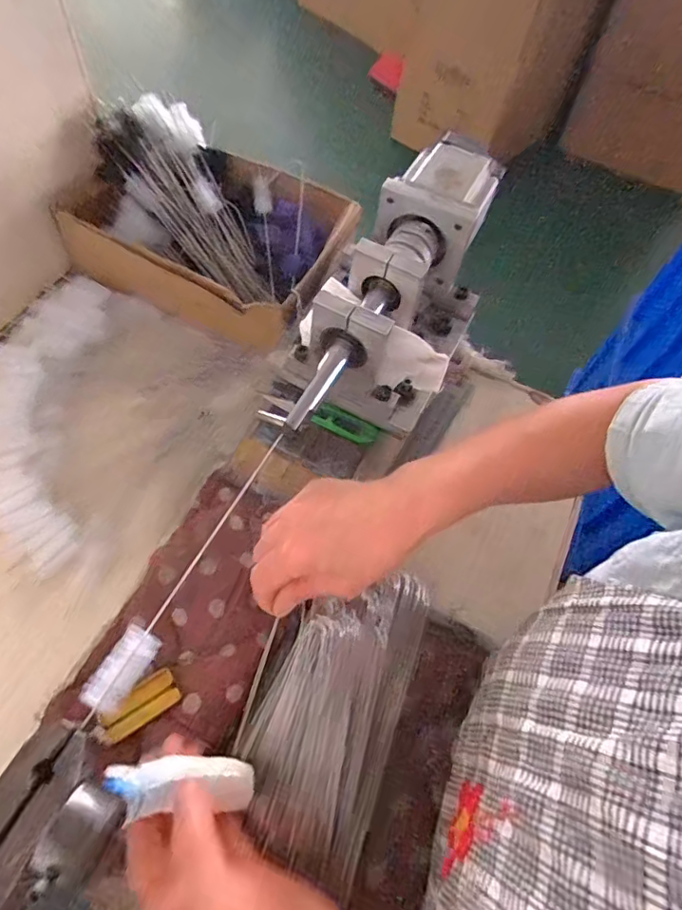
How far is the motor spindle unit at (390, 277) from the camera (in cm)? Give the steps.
Edges: (469, 143), (343, 412)
Physical span ≈ 27.1 cm
Apparent span = √((469 − 343)² + (412 − 143)²) = 297 px
Focal length ≈ 530 px
Depth = focal length × physical span / apparent span = 530 × 27.1 / 297 = 48.4 cm
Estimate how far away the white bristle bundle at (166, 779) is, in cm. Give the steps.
Edges: (104, 788), (254, 771)
Physical span ≈ 8.4 cm
Apparent span = √((254 − 104)² + (788 − 771)²) = 151 px
Depth = focal length × physical span / apparent span = 530 × 8.4 / 151 = 29.5 cm
